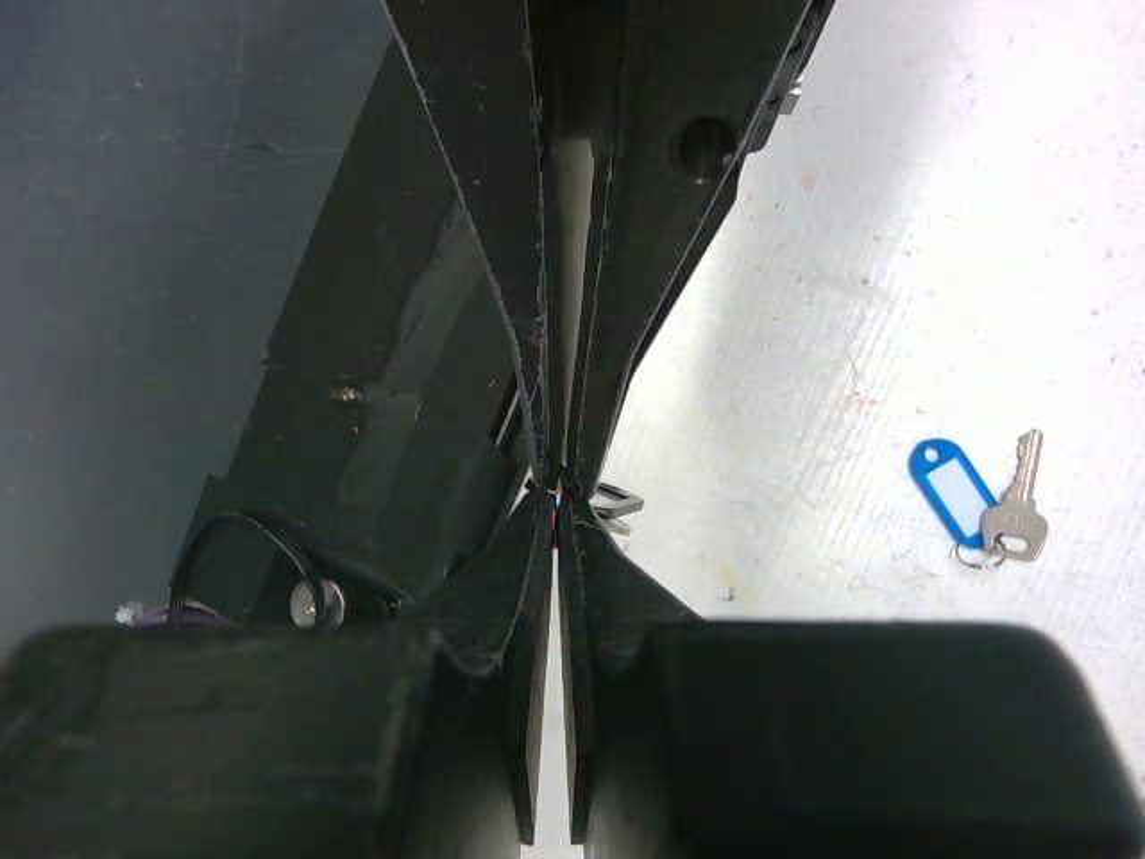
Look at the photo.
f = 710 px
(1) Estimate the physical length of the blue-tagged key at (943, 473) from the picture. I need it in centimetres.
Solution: It measures roughly 4cm.
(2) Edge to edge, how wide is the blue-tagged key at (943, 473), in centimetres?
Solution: Roughly 2cm.
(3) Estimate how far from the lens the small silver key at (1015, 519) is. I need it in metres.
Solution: Approximately 0.28m.
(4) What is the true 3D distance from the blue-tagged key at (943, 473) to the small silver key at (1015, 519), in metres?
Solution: Close to 0.03m.
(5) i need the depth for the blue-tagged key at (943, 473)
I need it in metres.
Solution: Maybe 0.29m.
